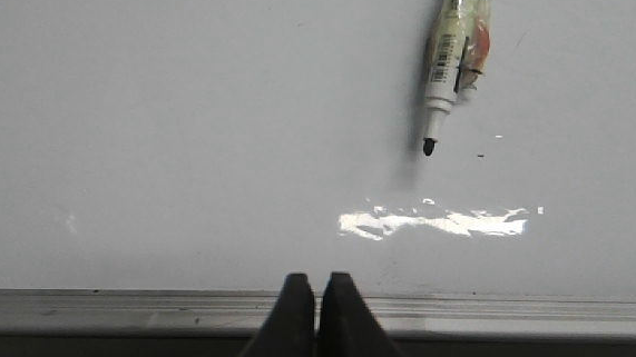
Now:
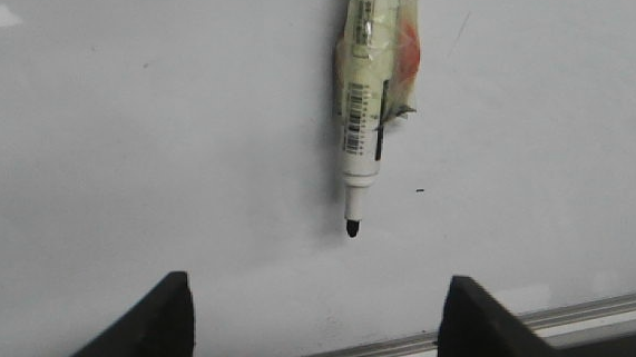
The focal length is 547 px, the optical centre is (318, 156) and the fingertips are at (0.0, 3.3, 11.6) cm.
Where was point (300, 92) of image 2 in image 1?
[399, 62]
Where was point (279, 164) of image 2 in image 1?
[375, 110]
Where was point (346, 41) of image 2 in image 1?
[442, 13]
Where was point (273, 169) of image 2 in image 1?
[370, 113]
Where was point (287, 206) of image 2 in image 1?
[375, 145]
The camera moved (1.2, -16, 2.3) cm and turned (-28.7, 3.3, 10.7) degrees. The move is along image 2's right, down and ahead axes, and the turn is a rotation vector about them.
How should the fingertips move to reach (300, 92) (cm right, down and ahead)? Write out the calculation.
Match in image 1: (399, 62)
Lens distortion: small
Corrected for the turn = (399, 62) rotated by (28.7, -3.3, -10.7) degrees = (329, -290)
Disparity in y = -290 - 92 = -382 px
Pixels from centre = -290 - 156 = -446 px
Depth = (focal length × move down - pixels from centre × move ahead) / disparity = (547 × (-16) - (-446) × 2.3) / (-382) = (-8752 - (-1025.8)) / (-382) = -7726.2 / (-382) = 20.2 cm
Right of the camera = (x - centre x) × depth / focal length = (300 - 318) × 20.2 / 547 = -0.7 cm
Down from the camera = (y - centre y) × depth / focal length = (92 - 156) × 20.2 / 547 = -2.4 cm
From the fingertips = (right, down, depth) - fingertips = (-0.7, -2.4, 20.2) - (0.0, 3.3, 11.6) = (-0.7, -5.7, 8.6) cm
Would the fingertips close on that exact spot? no
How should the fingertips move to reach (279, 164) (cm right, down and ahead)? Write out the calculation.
Match in image 1: (375, 110)
Lens distortion: small
Corrected for the turn = (375, 110) rotated by (28.7, -3.3, -10.7) degrees = (310, -213)
Disparity in y = -213 - 164 = -377 px
Pixels from centre = -213 - 156 = -369 px
Depth = (focal length × move down - pixels from centre × move ahead) / disparity = (547 × (-16) - (-369) × 2.3) / (-377) = (-8752 - (-848.7)) / (-377) = -7903.3 / (-377) = 21.0 cm
Right of the camera = (x - centre x) × depth / focal length = (279 - 318) × 21.0 / 547 = -1.5 cm
Down from the camera = (y - centre y) × depth / focal length = (164 - 156) × 21.0 / 547 = 0.3 cm
From the fingertips = (right, down, depth) - fingertips = (-1.5, 0.3, 21.0) - (0.0, 3.3, 11.6) = (-1.5, -3.0, 9.4) cm
Would the fingertips close on that exact spot? no
